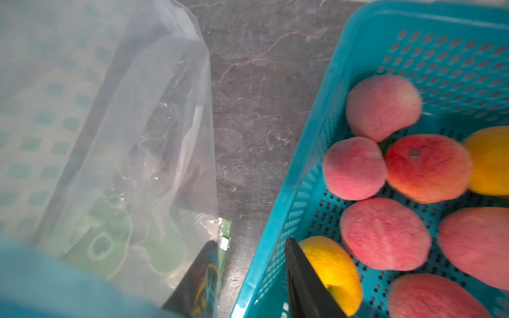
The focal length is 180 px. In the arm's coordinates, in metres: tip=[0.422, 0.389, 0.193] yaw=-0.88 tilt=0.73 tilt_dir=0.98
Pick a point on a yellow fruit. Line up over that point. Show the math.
Yellow fruit: at (331, 262)
Going straight down, the gripper lands at: (271, 232)
Offset right in the picture: about 0.056 m
Offset up in the picture: about -0.032 m
Picture right, in the arm's axes = (cos(yaw), sin(yaw)) = (cos(-0.88), sin(-0.88)) = (0.637, -0.771)
Picture up, in the arm's axes = (-sin(yaw), cos(yaw)) = (0.771, 0.637)
Move = offset right * picture right + offset up * picture up = 0.056 * (0.637, -0.771) + (-0.032) * (0.771, 0.637) = (0.011, -0.064) m
Target = tip + move = (0.422, 0.389) + (0.011, -0.064) = (0.433, 0.325) m
Distance to move = sqrt(0.011^2 + (-0.064)^2) = 0.065 m
Lined up to begin with (within 0.02 m)? 0.065 >= 0.02, so no
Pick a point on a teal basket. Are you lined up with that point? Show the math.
Teal basket: at (439, 43)
Going straight down, the gripper lands at: (271, 232)
Offset right in the picture: about 0.162 m
Offset up in the picture: about 0.160 m
Picture right, in the arm's axes = (cos(yaw), sin(yaw)) = (cos(-0.88), sin(-0.88)) = (0.637, -0.771)
Picture up, in the arm's axes = (-sin(yaw), cos(yaw)) = (0.771, 0.637)
Move = offset right * picture right + offset up * picture up = 0.162 * (0.637, -0.771) + 0.160 * (0.771, 0.637) = (0.227, -0.023) m
Target = tip + move = (0.422, 0.389) + (0.227, -0.023) = (0.649, 0.366) m
Distance to move = sqrt(0.227^2 + (-0.023)^2) = 0.228 m
Lined up (within 0.02 m)? 0.228 >= 0.02, so no
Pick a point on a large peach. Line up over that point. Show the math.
Large peach: at (384, 102)
Going straight down, the gripper lands at: (271, 232)
Offset right in the picture: about 0.120 m
Offset up in the picture: about 0.121 m
Picture right, in the arm's axes = (cos(yaw), sin(yaw)) = (cos(-0.88), sin(-0.88)) = (0.637, -0.771)
Picture up, in the arm's axes = (-sin(yaw), cos(yaw)) = (0.771, 0.637)
Move = offset right * picture right + offset up * picture up = 0.120 * (0.637, -0.771) + 0.121 * (0.771, 0.637) = (0.170, -0.015) m
Target = tip + move = (0.422, 0.389) + (0.170, -0.015) = (0.592, 0.374) m
Distance to move = sqrt(0.170^2 + (-0.015)^2) = 0.171 m
Lined up to begin with (within 0.02 m)? 0.171 >= 0.02, so no
